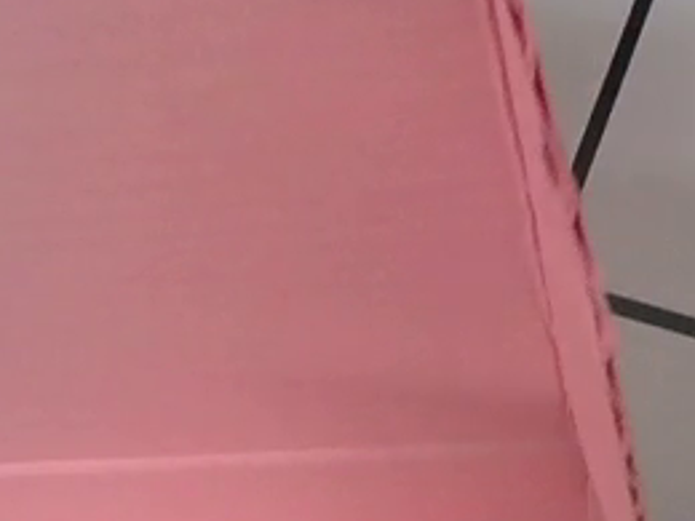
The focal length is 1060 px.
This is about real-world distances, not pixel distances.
Point 584,12 lies at a distance from point 62,511 of about 144 millimetres.
Point 658,423 lies at a distance from point 690,12 of about 93 millimetres.
Point 682,129 lies at a distance from point 664,196 of about 16 millimetres.
Checking point 62,511 against point 690,12, the farther from the camera turns out to be point 690,12.
Point 669,217 is at a depth of 204 millimetres.
